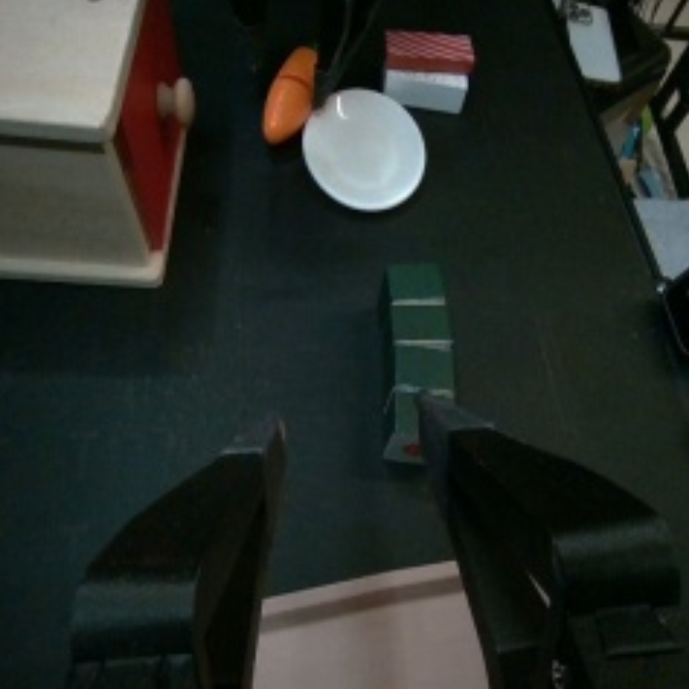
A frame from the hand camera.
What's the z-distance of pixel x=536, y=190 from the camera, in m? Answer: 0.400 m
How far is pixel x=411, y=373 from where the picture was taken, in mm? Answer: 274 mm
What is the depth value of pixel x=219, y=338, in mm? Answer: 317 mm
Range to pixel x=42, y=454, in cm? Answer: 27.7 cm
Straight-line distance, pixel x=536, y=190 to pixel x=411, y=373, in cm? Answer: 21.3 cm
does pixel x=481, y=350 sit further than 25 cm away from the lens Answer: yes
